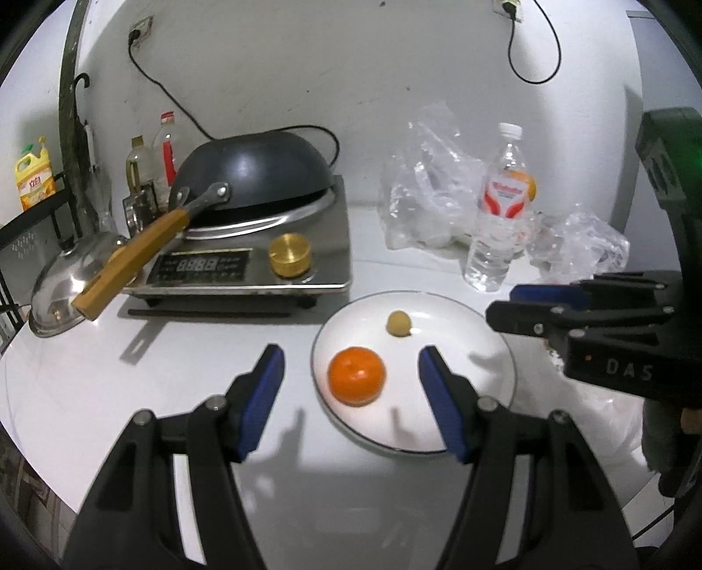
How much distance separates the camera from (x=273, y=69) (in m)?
0.45

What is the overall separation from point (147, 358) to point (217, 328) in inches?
3.74

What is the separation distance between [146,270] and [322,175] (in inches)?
12.07

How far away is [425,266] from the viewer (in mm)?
397

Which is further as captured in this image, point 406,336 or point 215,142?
point 215,142

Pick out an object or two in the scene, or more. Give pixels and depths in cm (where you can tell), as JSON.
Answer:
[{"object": "white counter", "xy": [88, 373]}, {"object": "detergent jug", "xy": [33, 177]}, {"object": "induction cooker", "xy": [245, 263], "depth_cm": 25.6}, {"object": "pot lid", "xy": [65, 280]}, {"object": "wok", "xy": [255, 170], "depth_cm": 33.2}]

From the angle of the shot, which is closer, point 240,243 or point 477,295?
point 240,243

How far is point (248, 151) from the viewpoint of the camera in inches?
13.15

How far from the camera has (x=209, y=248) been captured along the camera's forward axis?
10.65 inches

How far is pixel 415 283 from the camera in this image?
0.36 m

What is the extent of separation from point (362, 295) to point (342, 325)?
0.09 m

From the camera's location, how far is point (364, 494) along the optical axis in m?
0.14

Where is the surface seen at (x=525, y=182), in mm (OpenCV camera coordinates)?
(215, -123, 258)

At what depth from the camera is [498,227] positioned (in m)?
0.29

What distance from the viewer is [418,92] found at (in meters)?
0.49

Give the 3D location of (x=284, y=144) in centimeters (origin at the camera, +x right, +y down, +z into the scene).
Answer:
(-10.1, -21.7, 37.1)

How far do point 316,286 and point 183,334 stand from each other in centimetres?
17.4

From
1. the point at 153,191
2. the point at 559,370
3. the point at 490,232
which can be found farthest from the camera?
the point at 153,191
